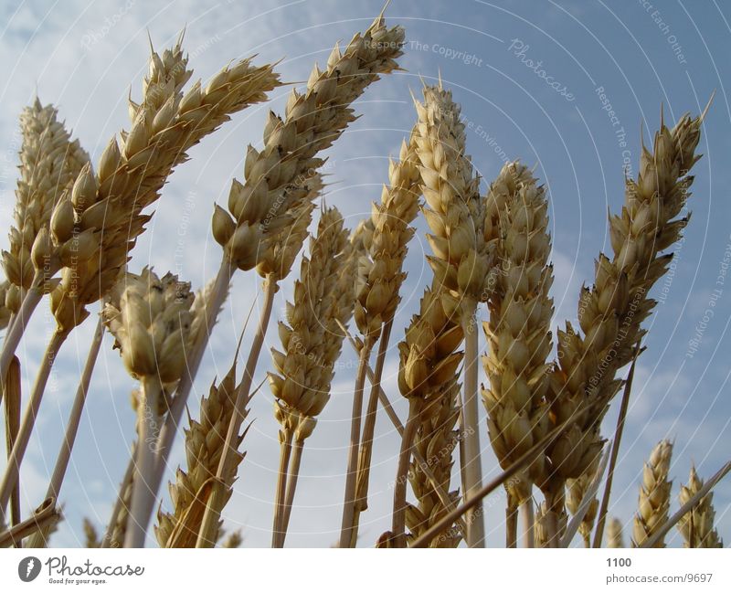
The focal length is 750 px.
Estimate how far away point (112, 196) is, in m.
0.362
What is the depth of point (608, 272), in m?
0.355
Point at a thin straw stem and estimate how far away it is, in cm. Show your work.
Location: (186, 381)
Endpoints: (146, 522), (228, 262)
Span in the image = sqrt((228 - 146)^2 + (522 - 262)^2) = 273 px
True span: about 9.5 cm
Distance from the camera = focal length * true span / span in the image = 750 * 9.5 / 273 = 26.1 cm
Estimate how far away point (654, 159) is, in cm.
37.3
